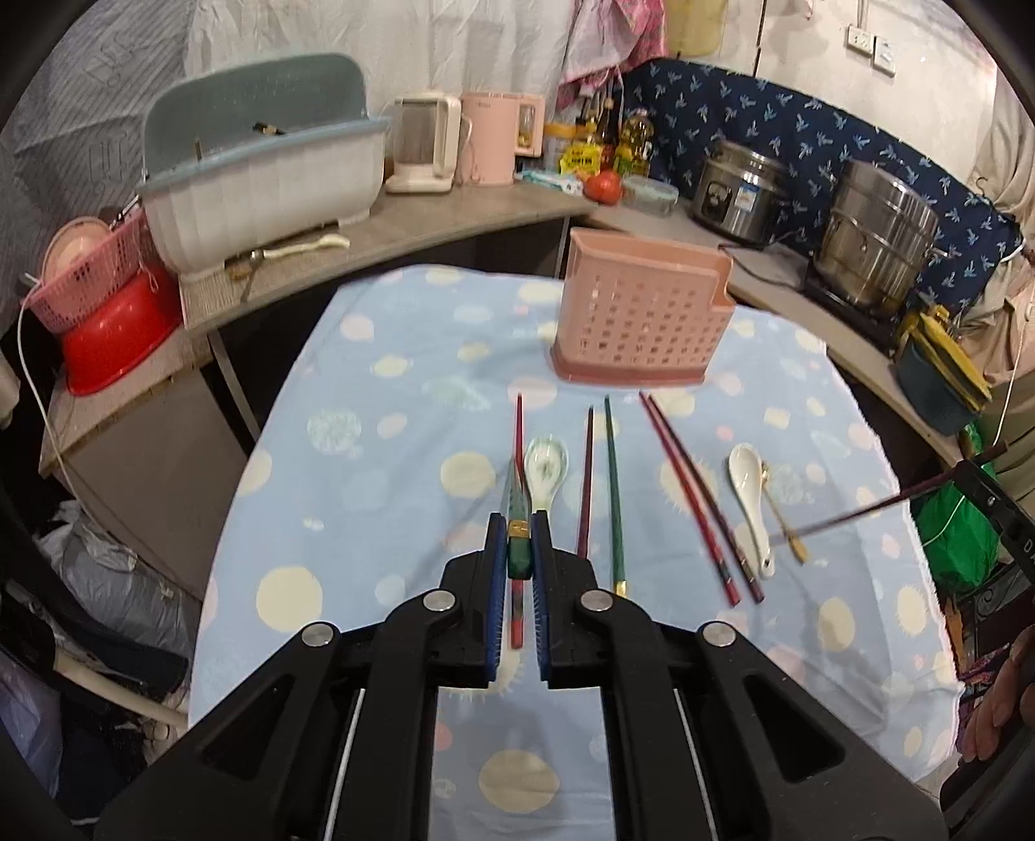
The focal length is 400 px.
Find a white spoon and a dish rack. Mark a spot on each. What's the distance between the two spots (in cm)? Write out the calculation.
White spoon: at (544, 453), depth ~ 34.6 cm
Dish rack: at (645, 308), depth ~ 35.5 cm
Offset in the image plane ~ 16.7 cm
Depth offset = 35.5 - 34.6 = 0.9 cm
Total distance = sqrt(offset in the image plane**2 + depth offset**2) = sqrt(16.7**2 + 0.9**2) = 16.7 cm
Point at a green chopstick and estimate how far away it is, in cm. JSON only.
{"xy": [612, 459], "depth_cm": 35.3}
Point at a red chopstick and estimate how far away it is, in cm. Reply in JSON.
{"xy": [673, 459], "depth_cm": 36.0}
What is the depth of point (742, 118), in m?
0.82
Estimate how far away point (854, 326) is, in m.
0.64
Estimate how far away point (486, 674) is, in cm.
6.1
